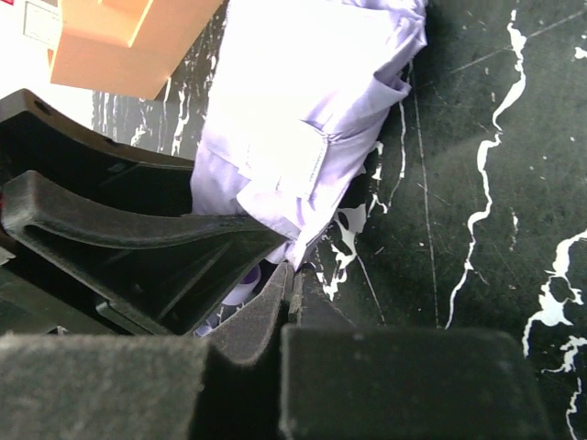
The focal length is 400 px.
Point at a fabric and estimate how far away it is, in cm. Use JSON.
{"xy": [315, 54], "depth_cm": 13.9}
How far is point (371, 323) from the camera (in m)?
0.17
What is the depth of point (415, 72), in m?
0.15
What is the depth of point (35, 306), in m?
0.14
